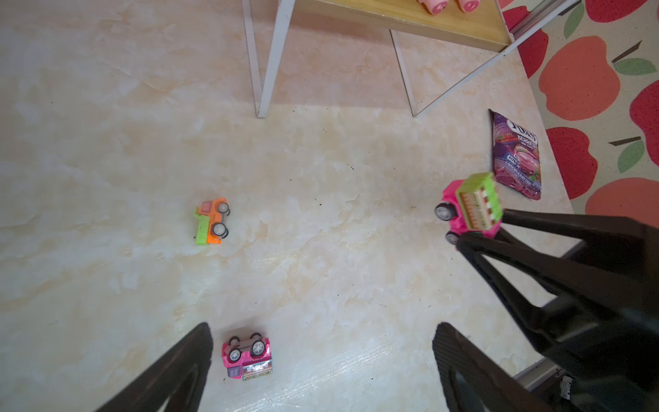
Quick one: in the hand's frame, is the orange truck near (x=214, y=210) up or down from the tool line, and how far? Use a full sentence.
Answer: The gripper's vertical error to the orange truck near (x=214, y=210), expressed in its own frame, is 3.2 cm down.
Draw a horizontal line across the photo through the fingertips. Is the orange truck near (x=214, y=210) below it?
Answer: No.
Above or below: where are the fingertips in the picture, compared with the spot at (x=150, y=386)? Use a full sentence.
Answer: The fingertips appear above the spot at (x=150, y=386) in the picture.
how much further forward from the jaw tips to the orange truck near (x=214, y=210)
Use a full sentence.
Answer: The along-axis distance from the fingertips to the orange truck near (x=214, y=210) works out to 15.7 cm.
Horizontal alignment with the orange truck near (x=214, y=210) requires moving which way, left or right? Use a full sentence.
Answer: Aligning the TCP with the orange truck near (x=214, y=210) requires a shift to the left.
